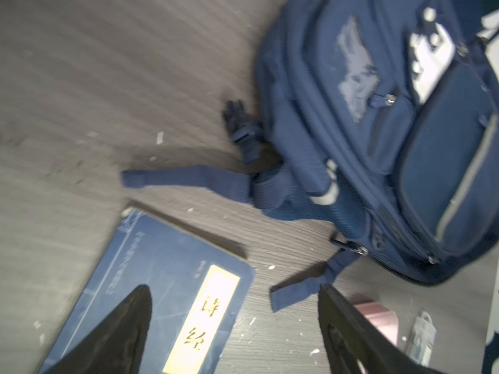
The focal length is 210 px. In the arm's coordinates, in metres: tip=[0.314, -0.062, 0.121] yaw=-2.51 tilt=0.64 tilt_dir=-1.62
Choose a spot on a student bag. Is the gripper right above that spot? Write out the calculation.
Student bag: pixel (411, 136)
Going straight down, the gripper lands at: (181, 243)
Offset right in the picture ~ 0.263 m
Offset up in the picture ~ 0.102 m
Picture right, in the arm's axes = (cos(yaw), sin(yaw)) = (cos(-2.51), sin(-2.51)) = (-0.807, -0.590)
Picture up, in the arm's axes = (-sin(yaw), cos(yaw)) = (0.590, -0.807)
Move = offset right * picture right + offset up * picture up = 0.263 * (-0.807, -0.590) + 0.102 * (0.590, -0.807) = (-0.152, -0.237) m
Goal = tip + move = (0.314, -0.062) + (-0.152, -0.237) = (0.162, -0.299) m
Distance to move = sqrt((-0.152)**2 + (-0.237)**2) = 0.282 m
Lined up (within 0.02 m)? 0.282 >= 0.02, so no
